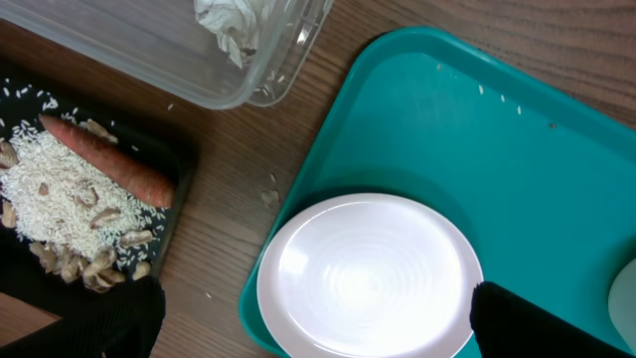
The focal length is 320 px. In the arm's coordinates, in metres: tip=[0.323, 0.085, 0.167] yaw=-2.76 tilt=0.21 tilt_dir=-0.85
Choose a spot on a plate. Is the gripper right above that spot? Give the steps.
Plate: pixel (370, 273)
Spot straight below the gripper: (333, 166)
Offset right in the picture ≈ 0.034 m
Offset up in the picture ≈ -0.096 m
Picture right, in the arm's axes = (cos(yaw), sin(yaw)) = (cos(-2.76), sin(-2.76)) = (-0.928, -0.372)
Picture up, in the arm's axes = (-sin(yaw), cos(yaw)) = (0.372, -0.928)
Move = offset right · picture right + offset up · picture up = 0.034 · (-0.928, -0.372) + (-0.096) · (0.372, -0.928) = (-0.067, 0.076) m
Target = tip + move = (0.323, 0.085) + (-0.067, 0.076) = (0.256, 0.161) m
Distance to move = √((-0.067)² + 0.076²) = 0.101 m
Lined up (within 0.02 m)? 0.101 ≥ 0.02, so no
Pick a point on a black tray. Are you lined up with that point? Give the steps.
Black tray: pixel (36, 287)
Spot straight below the gripper: (333, 166)
Offset right in the picture ≈ -0.281 m
Offset up in the picture ≈ -0.123 m
Picture right, in the arm's axes = (cos(yaw), sin(yaw)) = (cos(-2.76), sin(-2.76)) = (-0.928, -0.372)
Picture up, in the arm's axes = (-sin(yaw), cos(yaw)) = (0.372, -0.928)
Move = offset right · picture right + offset up · picture up = -0.281 · (-0.928, -0.372) + (-0.123) · (0.372, -0.928) = (0.215, 0.219) m
Target = tip + move = (0.323, 0.085) + (0.215, 0.219) = (0.538, 0.304) m
Distance to move = √(0.215² + 0.219²) = 0.307 m
Lined up (within 0.02 m)? 0.307 ≥ 0.02, so no
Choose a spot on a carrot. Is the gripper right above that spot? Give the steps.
Carrot: pixel (137, 178)
Spot straight below the gripper: (333, 166)
Offset right in the picture ≈ -0.153 m
Offset up in the picture ≈ -0.008 m
Picture right, in the arm's axes = (cos(yaw), sin(yaw)) = (cos(-2.76), sin(-2.76)) = (-0.928, -0.372)
Picture up, in the arm's axes = (-sin(yaw), cos(yaw)) = (0.372, -0.928)
Move = offset right · picture right + offset up · picture up = -0.153 · (-0.928, -0.372) + (-0.008) · (0.372, -0.928) = (0.139, 0.064) m
Target = tip + move = (0.323, 0.085) + (0.139, 0.064) = (0.462, 0.149) m
Distance to move = √(0.139² + 0.064²) = 0.153 m
Lined up (within 0.02 m)? 0.153 ≥ 0.02, so no
